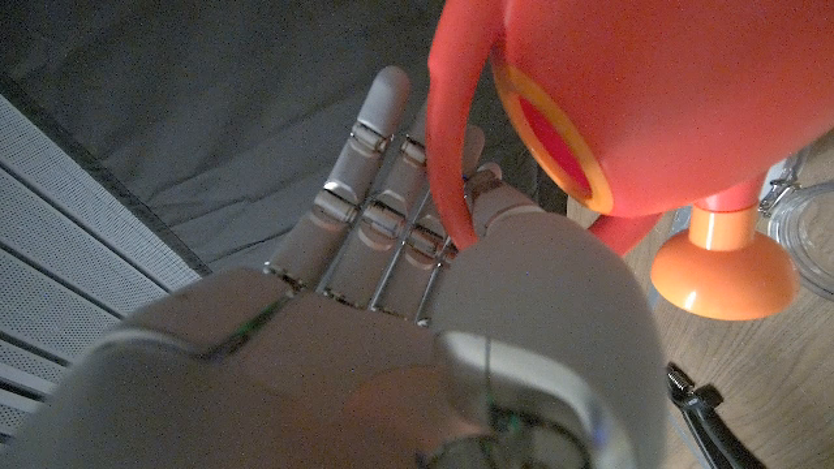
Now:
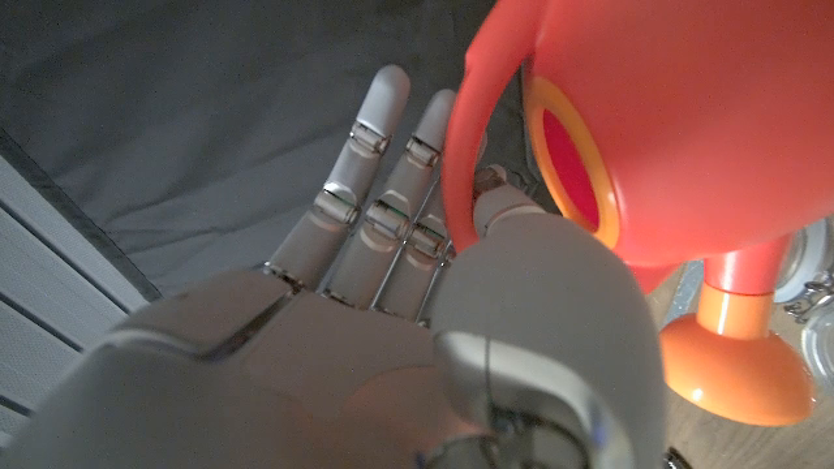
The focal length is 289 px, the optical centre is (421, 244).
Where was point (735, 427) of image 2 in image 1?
[725, 330]
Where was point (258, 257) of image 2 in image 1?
[285, 222]
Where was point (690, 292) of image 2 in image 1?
[687, 215]
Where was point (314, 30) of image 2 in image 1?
out of view
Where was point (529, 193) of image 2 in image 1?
hidden
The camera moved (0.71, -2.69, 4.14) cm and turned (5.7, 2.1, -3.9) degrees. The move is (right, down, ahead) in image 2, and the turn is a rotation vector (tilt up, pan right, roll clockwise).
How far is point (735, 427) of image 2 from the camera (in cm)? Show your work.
Same point in image 1: (725, 330)
Lens distortion: small, but non-square pixels can throw off triangulation
Depth ≈ 33.1 cm
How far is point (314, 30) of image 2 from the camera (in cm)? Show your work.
Same point in image 1: out of view, so can't triangulate
Depth ≈ 38.3 cm
